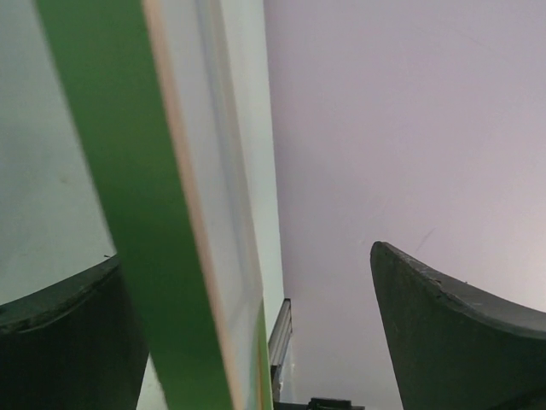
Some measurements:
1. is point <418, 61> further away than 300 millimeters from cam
yes
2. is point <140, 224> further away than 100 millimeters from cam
no
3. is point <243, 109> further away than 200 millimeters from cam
yes
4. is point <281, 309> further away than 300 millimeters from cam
yes
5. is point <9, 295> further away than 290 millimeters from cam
no
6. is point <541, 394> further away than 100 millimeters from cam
no
